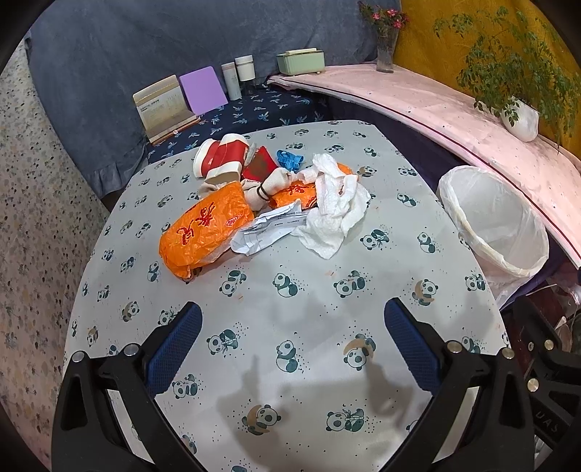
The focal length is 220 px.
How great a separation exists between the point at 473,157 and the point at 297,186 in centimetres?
40.4

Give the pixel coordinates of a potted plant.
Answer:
(519, 120)

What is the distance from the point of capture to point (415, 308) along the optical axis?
0.207 m

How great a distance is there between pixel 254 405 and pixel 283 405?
0.028m

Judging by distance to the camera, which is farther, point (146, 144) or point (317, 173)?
point (146, 144)

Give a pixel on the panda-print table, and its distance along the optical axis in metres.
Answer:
(290, 290), 0.244 metres

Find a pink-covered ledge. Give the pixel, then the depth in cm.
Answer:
(435, 108), 48.8 cm

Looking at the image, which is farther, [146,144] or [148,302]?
[146,144]

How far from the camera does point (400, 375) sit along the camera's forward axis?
16.7 centimetres

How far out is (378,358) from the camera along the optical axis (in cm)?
18.2

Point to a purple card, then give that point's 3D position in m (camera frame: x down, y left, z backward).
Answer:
(203,89), at (-0.646, 0.386, -0.776)

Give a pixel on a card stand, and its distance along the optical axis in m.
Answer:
(163,107), 0.718 m

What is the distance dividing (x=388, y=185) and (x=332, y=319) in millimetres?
235

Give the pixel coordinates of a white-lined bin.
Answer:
(498, 225)

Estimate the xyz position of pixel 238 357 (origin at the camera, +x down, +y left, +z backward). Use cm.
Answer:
(12.5, 5.4, -20.1)

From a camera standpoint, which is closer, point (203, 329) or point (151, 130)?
point (203, 329)

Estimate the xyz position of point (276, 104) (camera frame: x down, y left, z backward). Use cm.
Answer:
(-49.9, 5.8, -74.7)

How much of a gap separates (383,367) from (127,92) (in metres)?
1.121

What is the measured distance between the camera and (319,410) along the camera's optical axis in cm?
15.9

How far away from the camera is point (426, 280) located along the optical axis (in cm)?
22.4

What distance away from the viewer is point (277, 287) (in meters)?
0.249

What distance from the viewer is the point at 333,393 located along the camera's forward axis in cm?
16.8

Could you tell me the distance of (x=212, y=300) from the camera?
24.8 cm
